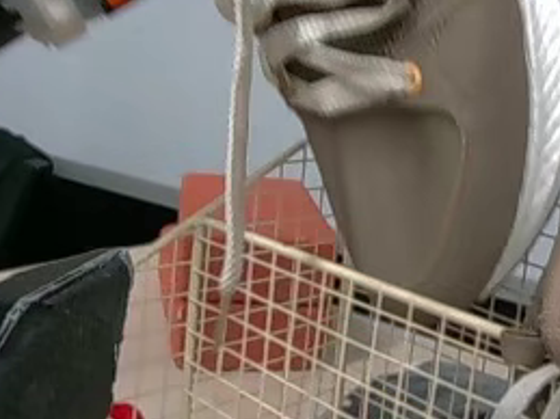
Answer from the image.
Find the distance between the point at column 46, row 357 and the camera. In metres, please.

0.078m

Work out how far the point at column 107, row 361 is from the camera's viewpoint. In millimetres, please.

96mm

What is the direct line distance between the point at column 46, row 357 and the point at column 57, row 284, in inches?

0.3in

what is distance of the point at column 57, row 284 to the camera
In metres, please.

0.084m

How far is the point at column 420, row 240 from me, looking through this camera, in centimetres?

22.4cm

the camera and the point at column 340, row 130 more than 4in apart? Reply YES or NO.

YES

